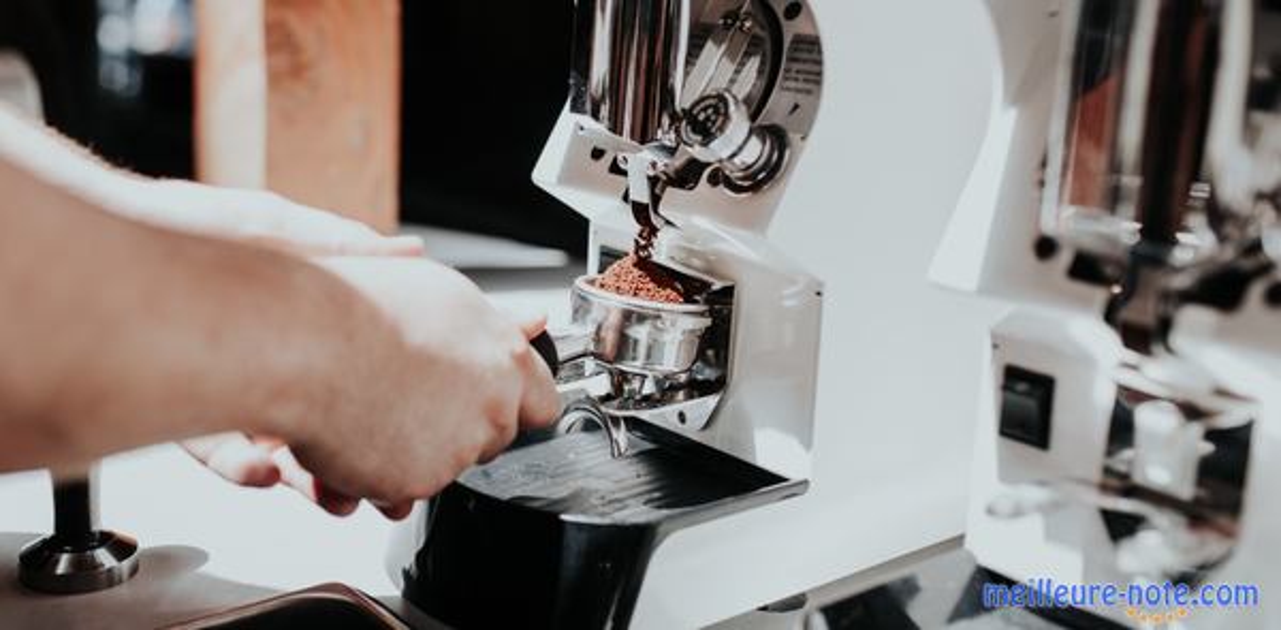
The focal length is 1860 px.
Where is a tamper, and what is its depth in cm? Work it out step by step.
Location: (77, 545)
Endpoints: (71, 592), (92, 468)
Size in the image = √((92 - 71)² + (592 - 468)²) = 126 px
Physical size ≈ 6.1 cm
Distance = focal length · physical size / size in the image = 1860 · 6.1 / 126 = 90.0 cm
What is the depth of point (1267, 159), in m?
0.67
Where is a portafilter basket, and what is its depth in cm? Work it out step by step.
Location: (630, 332)
Endpoints: (551, 332), (701, 338)
Size in the image = √((701 - 551)² + (338 - 332)²) = 150 px
Physical size ≈ 6.9 cm
Distance = focal length · physical size / size in the image = 1860 · 6.9 / 150 = 85.6 cm
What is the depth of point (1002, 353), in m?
0.77
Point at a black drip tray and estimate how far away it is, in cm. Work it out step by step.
Location: (613, 479)
Endpoints: (460, 479), (784, 479)
Size in the image = 784 - 460 = 324 px
Physical size ≈ 15.4 cm
Distance = focal length · physical size / size in the image = 1860 · 15.4 / 324 = 88.4 cm
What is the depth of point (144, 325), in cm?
63.7
